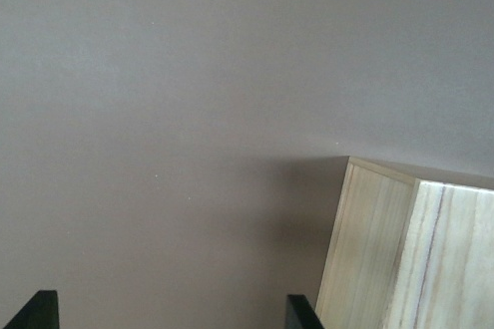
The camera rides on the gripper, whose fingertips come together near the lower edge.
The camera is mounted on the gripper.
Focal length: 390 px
The fingertips would draw level with the block seen at [416, 286] after a forward move of 27.2 cm.
Relative to my fingers, the block seen at [416, 286] is on my right.
